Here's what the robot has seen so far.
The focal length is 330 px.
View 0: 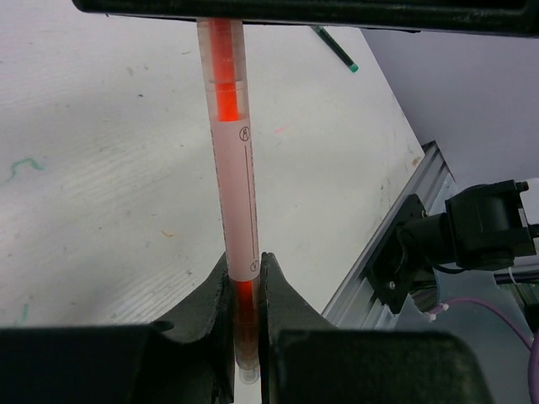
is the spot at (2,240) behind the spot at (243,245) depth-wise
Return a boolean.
true
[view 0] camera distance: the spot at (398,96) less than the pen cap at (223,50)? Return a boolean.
false
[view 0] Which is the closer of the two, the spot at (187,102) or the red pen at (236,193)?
the red pen at (236,193)
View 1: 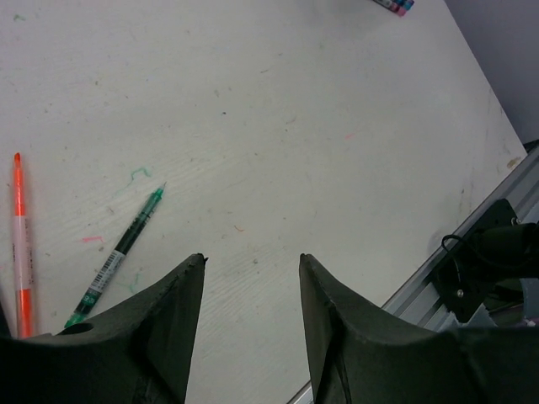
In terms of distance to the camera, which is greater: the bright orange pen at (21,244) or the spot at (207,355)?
the spot at (207,355)
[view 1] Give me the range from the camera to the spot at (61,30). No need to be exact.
260 mm
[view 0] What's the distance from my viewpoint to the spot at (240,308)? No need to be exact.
104 mm
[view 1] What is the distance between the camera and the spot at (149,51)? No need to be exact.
289 mm
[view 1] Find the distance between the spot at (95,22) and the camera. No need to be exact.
273 mm
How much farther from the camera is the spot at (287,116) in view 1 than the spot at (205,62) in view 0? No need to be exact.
264 mm
